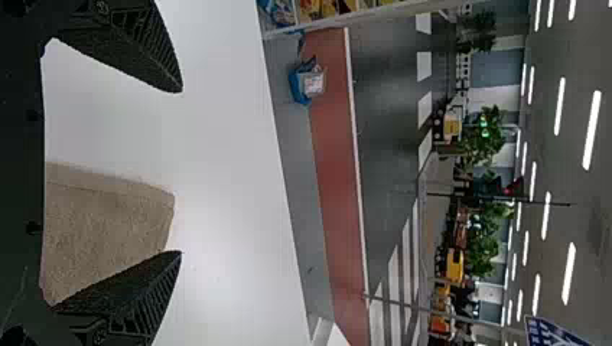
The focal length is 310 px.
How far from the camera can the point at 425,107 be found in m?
6.935

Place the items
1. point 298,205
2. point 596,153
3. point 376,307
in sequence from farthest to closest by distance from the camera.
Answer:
point 596,153
point 376,307
point 298,205

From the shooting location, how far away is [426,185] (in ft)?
22.702

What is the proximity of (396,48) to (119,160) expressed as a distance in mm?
4838

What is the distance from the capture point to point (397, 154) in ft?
15.782

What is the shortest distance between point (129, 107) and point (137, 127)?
19 mm

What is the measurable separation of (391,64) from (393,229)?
94.76 inches

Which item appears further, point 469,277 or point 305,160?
point 469,277

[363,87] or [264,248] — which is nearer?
[264,248]

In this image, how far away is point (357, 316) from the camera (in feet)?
11.136

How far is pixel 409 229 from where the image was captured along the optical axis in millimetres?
5689

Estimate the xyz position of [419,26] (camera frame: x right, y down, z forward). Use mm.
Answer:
(2190, -2815, 6017)

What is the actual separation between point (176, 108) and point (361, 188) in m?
3.155

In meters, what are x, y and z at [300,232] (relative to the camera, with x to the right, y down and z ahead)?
(-0.038, 0.434, 2.218)

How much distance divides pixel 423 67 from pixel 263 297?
23.174 feet

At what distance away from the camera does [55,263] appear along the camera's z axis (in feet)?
0.768

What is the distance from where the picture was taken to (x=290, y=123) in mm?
2050

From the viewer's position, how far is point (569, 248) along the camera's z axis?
5611 millimetres

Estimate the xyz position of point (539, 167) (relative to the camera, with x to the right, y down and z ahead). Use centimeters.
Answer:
(621.1, -9.8, 825.4)

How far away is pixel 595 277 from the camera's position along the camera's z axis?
451.2 centimetres

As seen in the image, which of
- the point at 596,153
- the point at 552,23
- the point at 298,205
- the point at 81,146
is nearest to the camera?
the point at 81,146

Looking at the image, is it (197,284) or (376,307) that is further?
(376,307)

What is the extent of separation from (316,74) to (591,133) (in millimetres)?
5294
